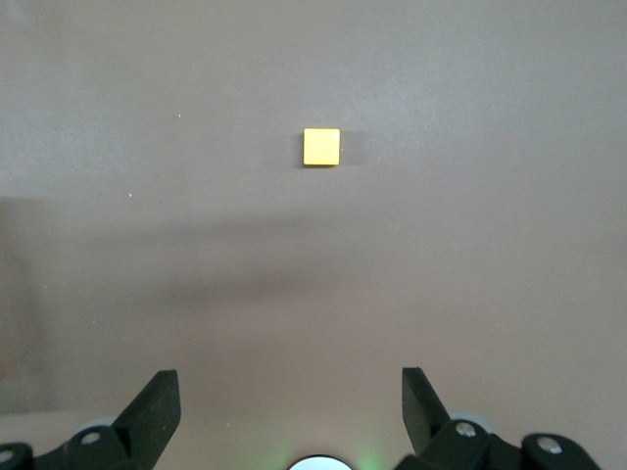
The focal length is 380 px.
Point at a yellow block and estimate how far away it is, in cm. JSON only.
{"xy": [320, 141], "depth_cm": 54.1}
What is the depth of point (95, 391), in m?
0.689
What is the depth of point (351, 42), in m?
0.549
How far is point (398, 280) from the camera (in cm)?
62.1
